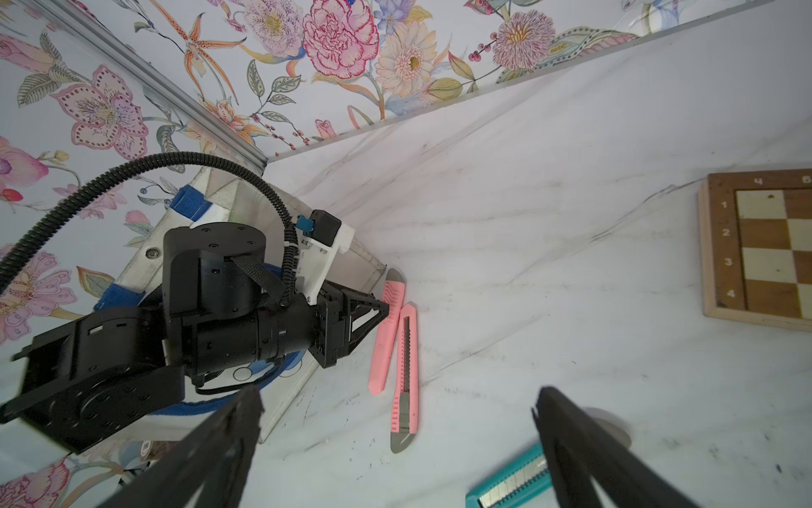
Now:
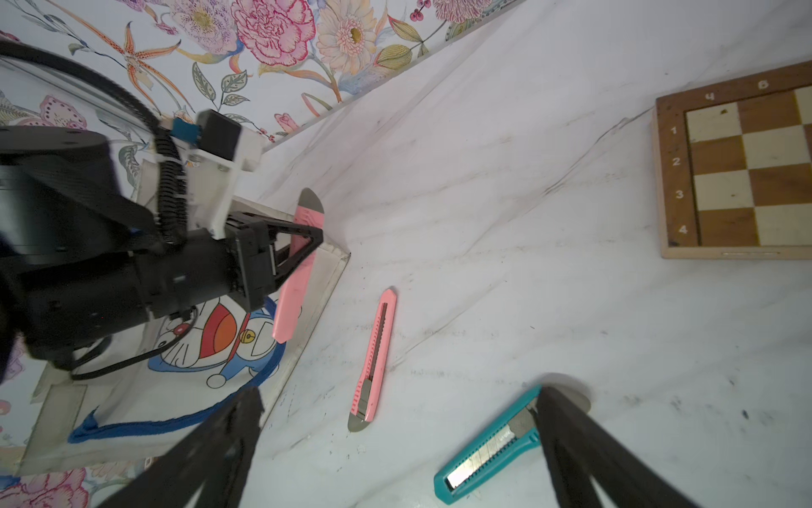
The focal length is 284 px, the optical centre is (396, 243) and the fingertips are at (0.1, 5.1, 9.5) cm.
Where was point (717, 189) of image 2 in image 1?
[763, 262]
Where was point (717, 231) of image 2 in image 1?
[762, 299]
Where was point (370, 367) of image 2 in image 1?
[404, 381]
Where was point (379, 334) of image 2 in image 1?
[413, 348]
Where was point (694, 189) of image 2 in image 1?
[742, 260]
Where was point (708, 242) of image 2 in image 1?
[754, 308]
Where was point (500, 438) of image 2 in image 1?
[537, 464]
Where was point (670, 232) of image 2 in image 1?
[718, 293]
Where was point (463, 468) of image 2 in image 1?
[497, 490]
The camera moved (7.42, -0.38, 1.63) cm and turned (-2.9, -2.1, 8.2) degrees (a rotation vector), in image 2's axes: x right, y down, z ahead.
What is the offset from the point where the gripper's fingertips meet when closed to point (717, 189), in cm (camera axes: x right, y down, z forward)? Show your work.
Match in image 1: (763, 262)
Lens distortion: small
With the camera's turn undone = (763, 262) rotated by (2.9, 2.1, -8.2) degrees = (791, 192)
Parallax in x = 791 - 717 = 74 px
Pixels from centre = 791 - 396 = 395 px
Depth = (focal length · move right - pixels from centre · move ahead) / parallax = (284 · 7.42 - 395 · 1.63) / 74 = (2107.28 - 643.85) / 74 = 1463.43 / 74 = 19.8 cm
Right of the camera ≈ 22.5 cm
Down from the camera ≈ -3.5 cm
From the fingertips = (right, down, depth) - fingertips = (22.5, -3.5, 19.8) - (0.1, 5.1, 9.5) = (22.4, -8.6, 10.3) cm
Between the fingers? no
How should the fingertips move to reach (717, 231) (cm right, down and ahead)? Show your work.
Match in image 1: (762, 299)
Lens distortion: small
With the camera's turn undone = (762, 299) rotated by (2.9, 2.1, -8.2) degrees = (793, 231)
Parallax in x = 793 - 717 = 76 px
Pixels from centre = 793 - 396 = 397 px
Depth = (focal length · move right - pixels from centre · move ahead) / parallax = (284 · 7.42 - 397 · 1.63) / 76 = (2107.28 - 647.11) / 76 = 1460.17 / 76 = 19.2 cm
Right of the camera = (x - centre x) · depth / focal length = (717 - 396) · 19.2 / 284 = 21.7 cm
Down from the camera = (y - centre y) · depth / focal length = (231 - 243) · 19.2 / 284 = -0.8 cm
From the fingertips = (right, down, depth) - fingertips = (21.7, -0.8, 19.2) - (0.1, 5.1, 9.5) = (21.6, -5.9, 9.7) cm
Between the fingers? no
